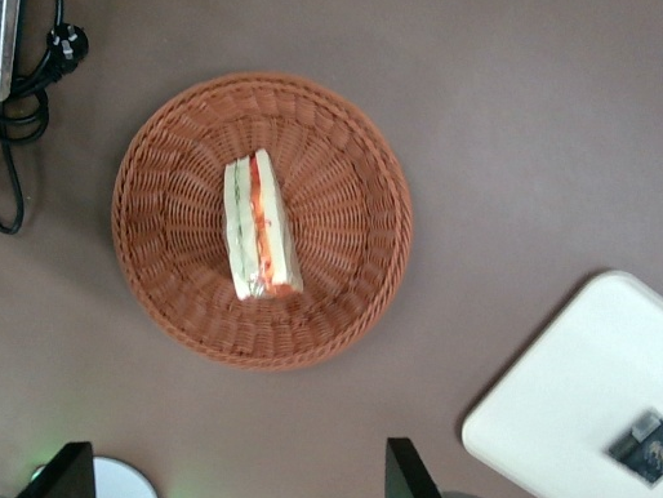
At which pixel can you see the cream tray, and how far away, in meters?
[560,404], 0.584 meters

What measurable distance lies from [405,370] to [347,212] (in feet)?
0.65

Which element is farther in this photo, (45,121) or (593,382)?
(593,382)

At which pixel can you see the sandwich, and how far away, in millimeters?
(261, 226), 456 millimeters

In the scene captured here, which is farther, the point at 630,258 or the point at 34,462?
the point at 34,462

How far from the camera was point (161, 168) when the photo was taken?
1.674 ft

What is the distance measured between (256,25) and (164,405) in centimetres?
44.0

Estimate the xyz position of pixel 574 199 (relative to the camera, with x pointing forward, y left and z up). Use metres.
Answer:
(0.539, -0.254, 0.051)

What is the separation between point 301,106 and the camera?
0.49 m

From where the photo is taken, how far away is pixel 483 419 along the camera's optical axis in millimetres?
589

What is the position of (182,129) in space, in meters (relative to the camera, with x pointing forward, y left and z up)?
(0.498, 0.149, 0.118)

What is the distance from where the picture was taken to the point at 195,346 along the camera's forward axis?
51.3 cm

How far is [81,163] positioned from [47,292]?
0.518 feet

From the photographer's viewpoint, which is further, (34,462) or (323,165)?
(34,462)

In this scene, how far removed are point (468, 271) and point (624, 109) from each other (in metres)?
0.22

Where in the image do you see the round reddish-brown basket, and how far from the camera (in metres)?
(354, 183), 0.525 metres

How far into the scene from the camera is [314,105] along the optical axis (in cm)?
48.2

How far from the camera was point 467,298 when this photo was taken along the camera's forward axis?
0.56 metres

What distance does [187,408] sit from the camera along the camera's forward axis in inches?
23.23

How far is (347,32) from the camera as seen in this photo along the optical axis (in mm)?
507
